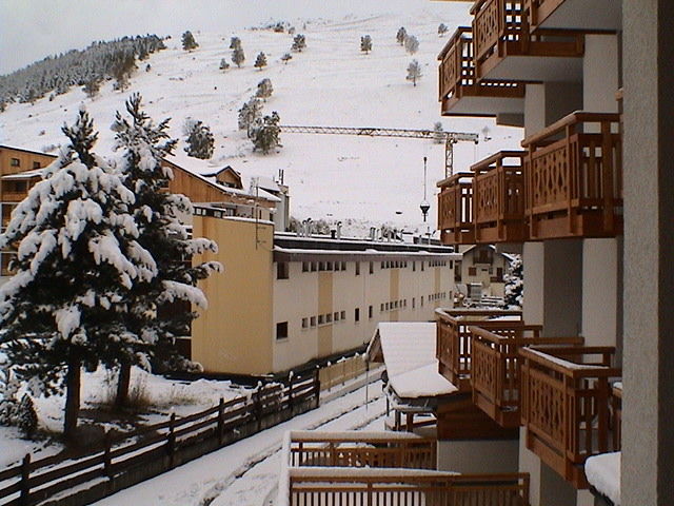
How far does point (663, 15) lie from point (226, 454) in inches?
551

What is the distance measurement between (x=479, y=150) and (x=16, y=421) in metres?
56.4

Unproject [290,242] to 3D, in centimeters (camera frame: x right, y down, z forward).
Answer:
(-144, -31, 2075)

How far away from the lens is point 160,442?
535 inches

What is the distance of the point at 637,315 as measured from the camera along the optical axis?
70.4 inches

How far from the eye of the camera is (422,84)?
3027 inches

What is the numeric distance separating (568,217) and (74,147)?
11066 mm

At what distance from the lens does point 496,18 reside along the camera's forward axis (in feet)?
24.6

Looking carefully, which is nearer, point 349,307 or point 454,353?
point 454,353

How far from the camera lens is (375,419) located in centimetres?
1717

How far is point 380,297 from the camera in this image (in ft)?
90.1

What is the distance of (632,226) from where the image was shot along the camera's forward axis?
1820 mm

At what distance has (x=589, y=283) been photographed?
697 cm

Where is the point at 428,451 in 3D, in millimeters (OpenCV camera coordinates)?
(1425, 3105, 10547)

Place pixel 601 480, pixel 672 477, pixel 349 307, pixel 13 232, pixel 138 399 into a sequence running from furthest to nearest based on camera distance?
1. pixel 349 307
2. pixel 138 399
3. pixel 13 232
4. pixel 601 480
5. pixel 672 477

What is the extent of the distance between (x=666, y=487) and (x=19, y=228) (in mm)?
13513

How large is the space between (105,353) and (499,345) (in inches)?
357

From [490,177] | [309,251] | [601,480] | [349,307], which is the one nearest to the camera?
[601,480]

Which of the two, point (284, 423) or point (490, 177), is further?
point (284, 423)

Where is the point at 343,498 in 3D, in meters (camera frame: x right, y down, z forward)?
(0.10, 3.64, 10.03)

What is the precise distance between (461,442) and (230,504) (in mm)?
4020

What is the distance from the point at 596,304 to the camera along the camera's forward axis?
675cm

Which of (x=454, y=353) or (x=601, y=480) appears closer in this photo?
(x=601, y=480)
